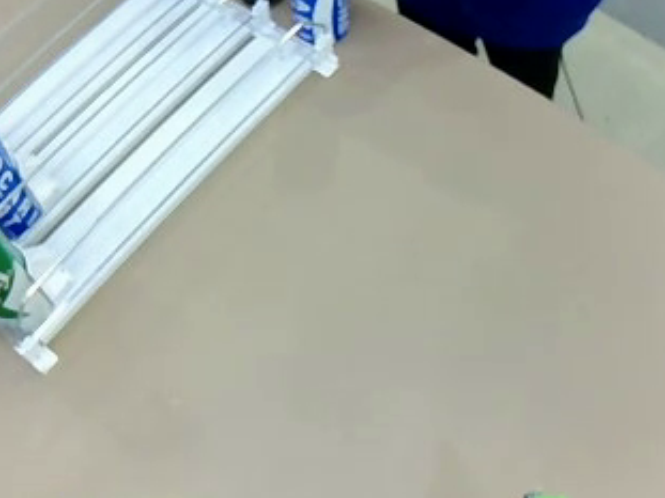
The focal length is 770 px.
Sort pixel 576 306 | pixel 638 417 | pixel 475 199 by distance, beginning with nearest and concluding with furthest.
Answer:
pixel 638 417, pixel 576 306, pixel 475 199

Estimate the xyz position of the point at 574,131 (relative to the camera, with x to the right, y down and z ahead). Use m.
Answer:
(0.216, -0.106, 0.671)

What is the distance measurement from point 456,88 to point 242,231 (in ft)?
0.776

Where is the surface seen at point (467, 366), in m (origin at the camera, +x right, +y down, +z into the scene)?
(0.102, 0.088, 0.577)

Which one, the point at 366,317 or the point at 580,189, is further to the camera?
the point at 580,189

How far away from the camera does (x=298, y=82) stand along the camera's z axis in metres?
0.703

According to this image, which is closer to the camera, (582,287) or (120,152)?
(582,287)

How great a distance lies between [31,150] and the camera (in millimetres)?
676

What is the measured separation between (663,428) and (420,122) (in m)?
0.331

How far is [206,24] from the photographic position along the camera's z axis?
0.735 metres

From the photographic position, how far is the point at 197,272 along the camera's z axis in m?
0.621

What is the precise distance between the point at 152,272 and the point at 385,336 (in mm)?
196

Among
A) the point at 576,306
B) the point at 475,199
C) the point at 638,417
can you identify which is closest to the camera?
the point at 638,417

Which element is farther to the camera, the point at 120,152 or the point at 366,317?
the point at 120,152

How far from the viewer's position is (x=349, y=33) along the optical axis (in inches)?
28.74

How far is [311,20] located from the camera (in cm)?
70.2

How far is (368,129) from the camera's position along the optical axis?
2.223 ft

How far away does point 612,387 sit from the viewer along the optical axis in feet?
1.851

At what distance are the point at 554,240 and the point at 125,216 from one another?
0.358m

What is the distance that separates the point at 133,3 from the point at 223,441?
0.459 metres

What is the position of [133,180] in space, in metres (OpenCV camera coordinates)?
(-0.172, -0.060, 0.657)

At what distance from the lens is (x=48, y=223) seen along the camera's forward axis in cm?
64.0

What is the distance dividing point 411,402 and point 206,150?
27.9cm
